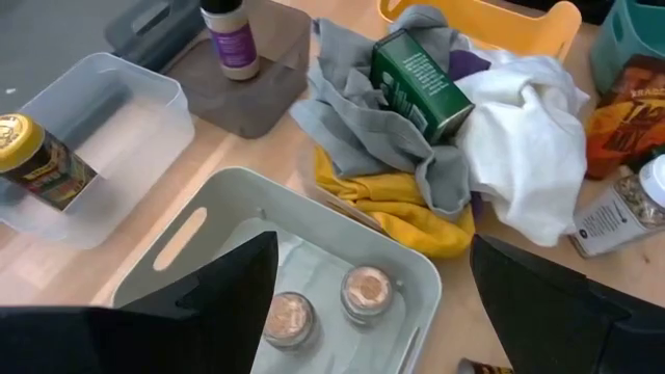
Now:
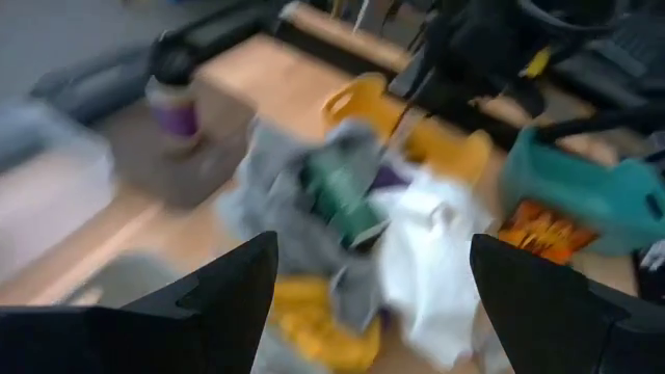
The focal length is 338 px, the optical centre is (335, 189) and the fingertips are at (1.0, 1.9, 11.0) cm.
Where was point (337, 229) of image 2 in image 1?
[418, 119]
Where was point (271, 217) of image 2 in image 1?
[350, 114]
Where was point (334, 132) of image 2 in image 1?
[398, 23]
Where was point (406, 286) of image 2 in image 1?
[498, 168]
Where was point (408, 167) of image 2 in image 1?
[486, 48]
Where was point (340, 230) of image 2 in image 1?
[421, 120]
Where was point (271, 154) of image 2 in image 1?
[338, 53]
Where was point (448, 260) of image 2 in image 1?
[545, 135]
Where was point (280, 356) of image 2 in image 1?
[375, 247]
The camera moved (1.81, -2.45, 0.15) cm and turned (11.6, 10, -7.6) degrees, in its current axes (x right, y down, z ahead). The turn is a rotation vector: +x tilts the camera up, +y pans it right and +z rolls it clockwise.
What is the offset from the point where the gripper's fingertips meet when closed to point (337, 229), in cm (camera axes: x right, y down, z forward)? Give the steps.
In image 1: (418, 119)
Lens distortion: small
Corrected for the turn = (418, 119) rotated by (-11.6, -10, 7.6) degrees = (360, 197)
Disparity in y = 197 - 229 = -32 px
Pixels from centre = 197 - 189 = 8 px
Depth = (focal length × move down - pixels from centre × move ahead) / disparity = (338 × (-2.45) - 8 × 0.15) / (-32) = (-828.1 - 1.2) / (-32) = -829.3 / (-32) = 25.9 cm
Right of the camera = (x - centre x) × depth / focal length = (337 - 335) × 25.9 / 338 = 0.2 cm
Down from the camera = (y - centre y) × depth / focal length = (229 - 189) × 25.9 / 338 = 3.1 cm
Offset = (right, down, depth) - fingertips = (0.2, 3.1, 25.9) - (1.0, 1.9, 11.0) = (-0.8, 1.2, 14.9) cm
Would the fingertips close on that exact spot? no
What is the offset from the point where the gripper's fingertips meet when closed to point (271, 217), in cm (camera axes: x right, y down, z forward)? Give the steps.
In image 1: (350, 114)
Lens distortion: small
Corrected for the turn = (350, 114) rotated by (-11.6, -10, 7.6) degrees = (296, 182)
Disparity in y = 182 - 217 = -35 px
Pixels from centre = 182 - 189 = -7 px
Depth = (focal length × move down - pixels from centre × move ahead) / disparity = (338 × (-2.45) - (-7) × 0.15) / (-35) = (-828.1 - (-1.05)) / (-35) = -827.05 / (-35) = 23.6 cm
Right of the camera = (x - centre x) × depth / focal length = (271 - 335) × 23.6 / 338 = -4.5 cm
Down from the camera = (y - centre y) × depth / focal length = (217 - 189) × 23.6 / 338 = 2.0 cm
Offset = (right, down, depth) - fingertips = (-4.5, 2.0, 23.6) - (1.0, 1.9, 11.0) = (-5.5, 0.1, 12.6) cm
Would the fingertips close on that exact spot? no
